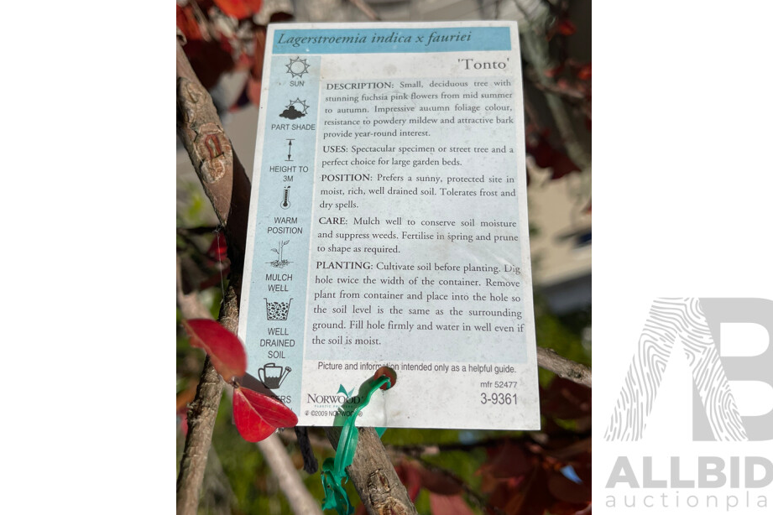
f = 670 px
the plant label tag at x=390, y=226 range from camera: 21 cm
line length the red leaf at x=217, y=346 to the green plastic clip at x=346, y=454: 5 cm
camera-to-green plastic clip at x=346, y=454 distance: 19 cm
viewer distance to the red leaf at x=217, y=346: 20 cm
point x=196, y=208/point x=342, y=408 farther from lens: point x=196, y=208
